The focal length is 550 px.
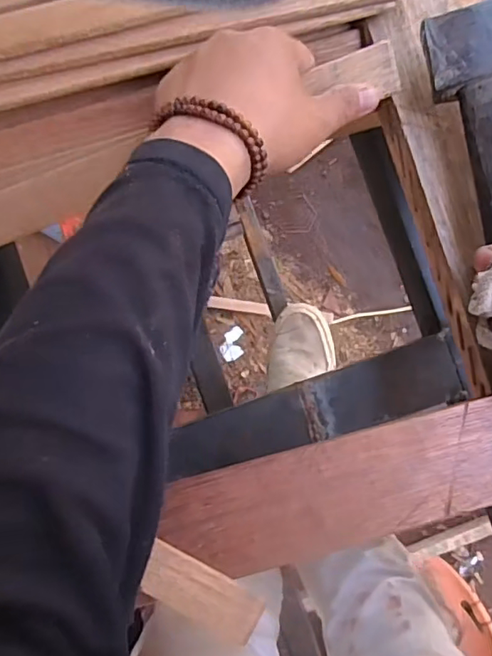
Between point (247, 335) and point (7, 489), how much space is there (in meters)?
1.340

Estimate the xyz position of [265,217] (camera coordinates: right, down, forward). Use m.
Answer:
(0.060, -0.319, 1.592)

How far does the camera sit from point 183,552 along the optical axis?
324 mm

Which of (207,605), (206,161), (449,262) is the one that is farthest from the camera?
(449,262)

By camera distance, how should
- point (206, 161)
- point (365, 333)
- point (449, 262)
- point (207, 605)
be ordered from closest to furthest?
point (206, 161) < point (207, 605) < point (449, 262) < point (365, 333)

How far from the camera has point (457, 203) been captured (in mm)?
355

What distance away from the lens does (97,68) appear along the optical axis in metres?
0.361

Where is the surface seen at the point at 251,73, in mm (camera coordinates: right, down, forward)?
(3, -130, 285)

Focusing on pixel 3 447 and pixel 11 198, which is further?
pixel 11 198

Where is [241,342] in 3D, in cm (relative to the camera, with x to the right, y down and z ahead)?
(-1.0, 4.2, 152.6)

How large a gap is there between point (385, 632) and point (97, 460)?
36.7cm

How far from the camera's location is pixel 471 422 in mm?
334

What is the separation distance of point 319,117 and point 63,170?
0.548ft

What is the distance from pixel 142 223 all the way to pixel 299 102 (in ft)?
0.406

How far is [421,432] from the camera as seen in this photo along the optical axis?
330 millimetres

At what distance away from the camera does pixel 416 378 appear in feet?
1.496

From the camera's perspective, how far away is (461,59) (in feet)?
1.072

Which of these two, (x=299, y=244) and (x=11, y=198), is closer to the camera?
(x=11, y=198)

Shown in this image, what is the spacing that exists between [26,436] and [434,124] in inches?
12.39

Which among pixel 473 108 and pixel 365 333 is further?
pixel 365 333

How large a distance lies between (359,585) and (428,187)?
1.186 feet

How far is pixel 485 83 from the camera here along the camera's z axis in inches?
12.78

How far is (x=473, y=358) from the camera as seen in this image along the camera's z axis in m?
0.357
